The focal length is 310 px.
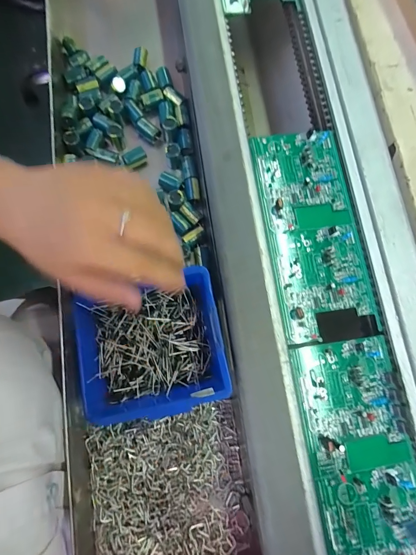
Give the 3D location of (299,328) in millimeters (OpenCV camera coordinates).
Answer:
(89, 49, 301)

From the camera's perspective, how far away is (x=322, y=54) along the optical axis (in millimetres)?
360

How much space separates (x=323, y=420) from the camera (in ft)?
0.920

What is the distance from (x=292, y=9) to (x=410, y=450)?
0.528 meters

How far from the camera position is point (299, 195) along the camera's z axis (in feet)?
1.076

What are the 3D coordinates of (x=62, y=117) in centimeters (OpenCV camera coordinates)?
(-16.5, -18.1, 35.2)

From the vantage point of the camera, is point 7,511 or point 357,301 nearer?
point 7,511

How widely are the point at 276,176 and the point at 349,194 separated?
8.0 cm

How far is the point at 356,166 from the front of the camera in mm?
328

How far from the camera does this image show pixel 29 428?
0.748 ft

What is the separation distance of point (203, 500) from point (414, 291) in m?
0.287

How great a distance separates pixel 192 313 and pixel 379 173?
241mm

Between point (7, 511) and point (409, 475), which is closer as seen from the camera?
point (7, 511)

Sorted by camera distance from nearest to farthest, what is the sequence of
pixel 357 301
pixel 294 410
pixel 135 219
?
pixel 135 219 → pixel 294 410 → pixel 357 301

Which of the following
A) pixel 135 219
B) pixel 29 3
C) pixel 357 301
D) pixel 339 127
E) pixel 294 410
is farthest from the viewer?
pixel 29 3

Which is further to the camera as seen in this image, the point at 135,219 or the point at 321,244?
the point at 321,244

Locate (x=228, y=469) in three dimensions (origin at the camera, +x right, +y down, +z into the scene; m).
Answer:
(0.021, 0.192, 0.312)

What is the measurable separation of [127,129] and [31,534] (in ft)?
1.335

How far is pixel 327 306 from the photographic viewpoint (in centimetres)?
30.4

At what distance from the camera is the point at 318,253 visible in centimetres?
31.6

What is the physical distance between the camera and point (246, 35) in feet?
1.571

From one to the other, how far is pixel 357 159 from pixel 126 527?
16.76 inches

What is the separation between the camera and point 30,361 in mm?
268
